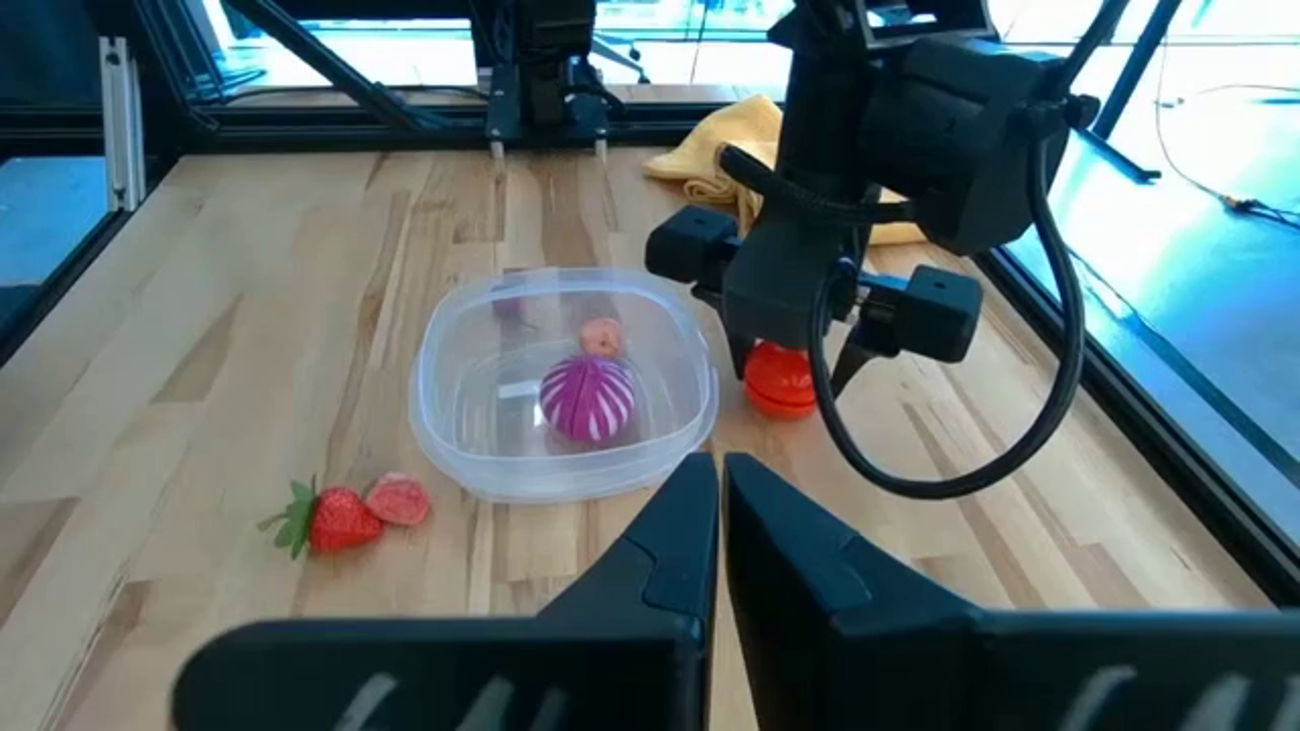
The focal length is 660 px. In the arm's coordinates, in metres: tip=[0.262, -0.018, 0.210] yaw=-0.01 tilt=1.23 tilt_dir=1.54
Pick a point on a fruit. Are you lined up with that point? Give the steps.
Fruit: at (783, 380)
Going straight down, the gripper lands: below the picture
Error right in the picture ≈ 0.075 m
Error up in the picture ≈ 0.242 m
Picture right, in the arm's axes = (cos(yaw), sin(yaw)) = (cos(-0.01), sin(-0.01)) = (1.000, -0.010)
Picture up, in the arm's axes = (-sin(yaw), cos(yaw)) = (0.010, 1.000)
Move = error right × picture right + error up × picture up = 0.075 × (1.000, -0.010) + 0.242 × (0.010, 1.000) = (0.077, 0.241) m
Target = tip + move = (0.262, -0.018) + (0.077, 0.241) = (0.339, 0.223) m
Distance to move = √(0.077² + 0.241²) = 0.253 m
Lined up (within 0.02 m)? 0.253 ≥ 0.02, so no
